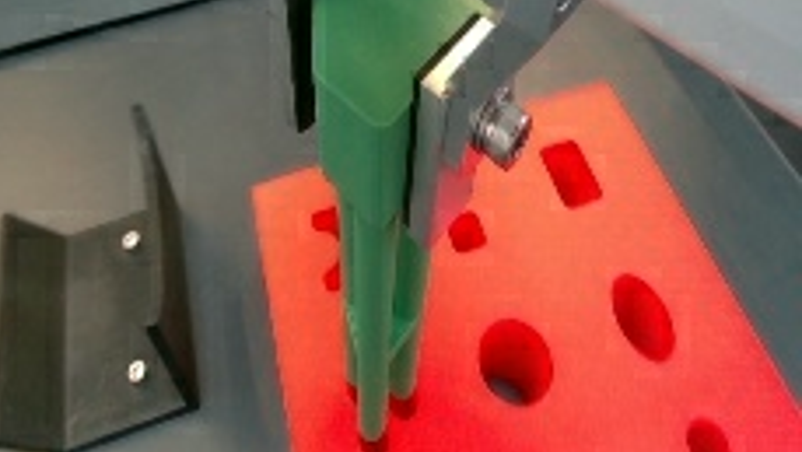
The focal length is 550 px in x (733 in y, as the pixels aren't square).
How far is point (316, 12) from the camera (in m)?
0.133
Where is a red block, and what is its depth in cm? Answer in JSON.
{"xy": [586, 334], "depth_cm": 26.8}
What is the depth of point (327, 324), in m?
0.278
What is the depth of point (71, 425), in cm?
30.9
